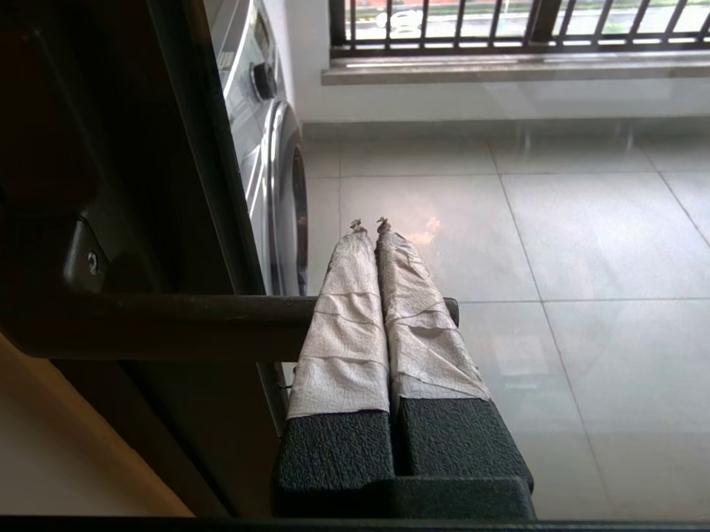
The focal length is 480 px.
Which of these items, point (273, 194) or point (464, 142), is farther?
point (464, 142)

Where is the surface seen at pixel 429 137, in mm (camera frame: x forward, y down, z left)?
(1905, -496, -285)

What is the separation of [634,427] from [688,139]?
126.4cm

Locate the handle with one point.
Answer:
(168, 325)

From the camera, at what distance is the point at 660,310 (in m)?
1.401

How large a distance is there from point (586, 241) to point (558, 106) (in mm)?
580

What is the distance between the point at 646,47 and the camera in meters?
1.789

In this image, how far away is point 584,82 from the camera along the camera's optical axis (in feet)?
5.802

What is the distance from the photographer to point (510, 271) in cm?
148.9

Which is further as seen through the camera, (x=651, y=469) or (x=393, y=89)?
(x=393, y=89)

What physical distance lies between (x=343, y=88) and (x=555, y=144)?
0.832 meters

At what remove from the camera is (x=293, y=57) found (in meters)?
1.668

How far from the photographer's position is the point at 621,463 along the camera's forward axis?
1131 mm

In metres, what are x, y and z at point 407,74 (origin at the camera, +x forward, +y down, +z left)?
(1.722, -0.670, -0.183)

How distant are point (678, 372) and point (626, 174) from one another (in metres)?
0.794

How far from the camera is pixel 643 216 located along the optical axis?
5.383ft

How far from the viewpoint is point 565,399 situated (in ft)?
4.029

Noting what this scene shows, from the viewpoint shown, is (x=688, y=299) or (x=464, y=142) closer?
(x=688, y=299)
